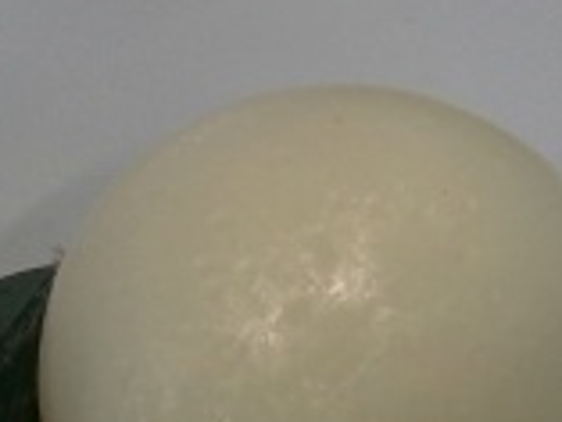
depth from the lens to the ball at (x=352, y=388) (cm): 6.6
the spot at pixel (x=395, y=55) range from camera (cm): 13.7
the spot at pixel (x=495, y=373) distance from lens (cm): 6.8
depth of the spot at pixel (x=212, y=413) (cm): 6.6
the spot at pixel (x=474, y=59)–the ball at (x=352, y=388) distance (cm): 8.7
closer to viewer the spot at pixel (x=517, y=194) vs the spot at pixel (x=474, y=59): spot at pixel (x=517, y=194)
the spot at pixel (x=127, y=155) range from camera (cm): 12.4
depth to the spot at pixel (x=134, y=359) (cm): 6.9
